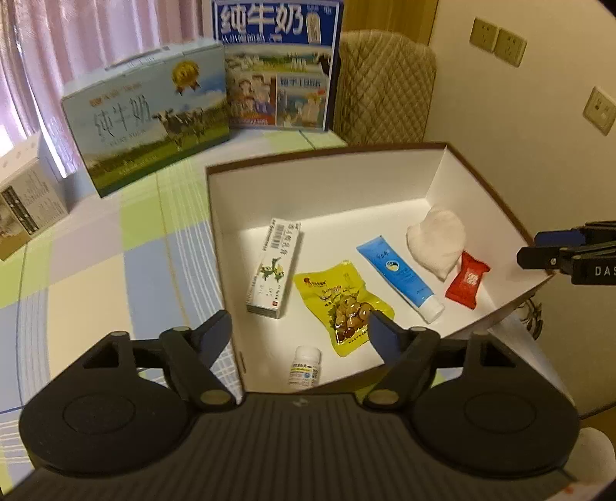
Input: Tell me the distance from the camera to the crumpled white cloth located at column 437, row 239. Measure in millimetres. No need to be exact.
Output: 357mm
Input: Tell me the distance from the camera to the yellow snack packet located at column 344, row 304. Measure in millimetres. No need to be exact.
Output: 316mm
Input: Tell me the distance from the camera to the small white pill bottle located at column 305, row 365. Measure in millimetres. No need to be exact.
Output: 272mm
Input: Tell me the distance from the camera to the blue tube located at column 400, row 278. Measure in millimetres. No need to be exact.
Output: 348mm
Input: Tell me the distance from the camera to the white medicine carton located at column 274, row 267. Measure in millimetres. No need to be exact.
Output: 329mm
Input: Tell me the distance from the camera to the red sachet located at column 467, row 279. Measure in millimetres. No need to be exact.
Output: 331mm
Input: width of the white medicine carton located at column 274, row 267 (millimetres)? No need to be exact.
Output: 37mm
